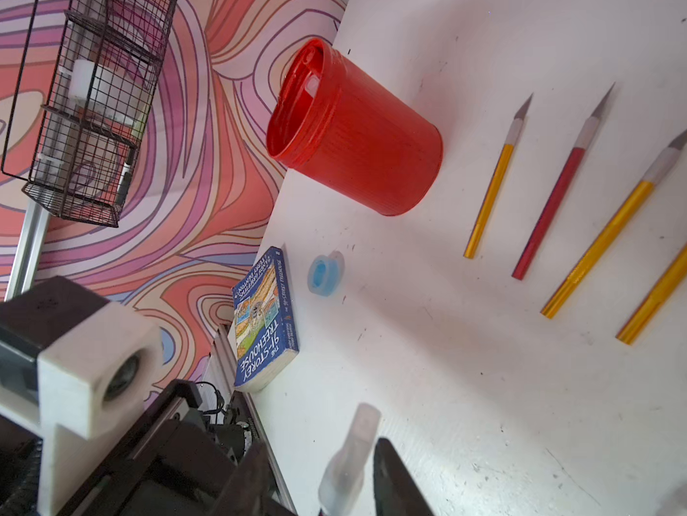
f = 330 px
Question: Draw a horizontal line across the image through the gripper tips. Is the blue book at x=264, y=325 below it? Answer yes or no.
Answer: no

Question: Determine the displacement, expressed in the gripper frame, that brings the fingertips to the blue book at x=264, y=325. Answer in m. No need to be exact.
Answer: 0.10 metres to the left, 0.22 metres down, 0.37 metres forward

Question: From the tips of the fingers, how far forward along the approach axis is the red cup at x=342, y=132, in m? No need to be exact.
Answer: approximately 0.24 metres

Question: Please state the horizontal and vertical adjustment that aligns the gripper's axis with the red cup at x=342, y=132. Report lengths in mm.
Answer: 15 millimetres to the right, 62 millimetres up

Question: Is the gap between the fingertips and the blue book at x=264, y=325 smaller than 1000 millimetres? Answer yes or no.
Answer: yes

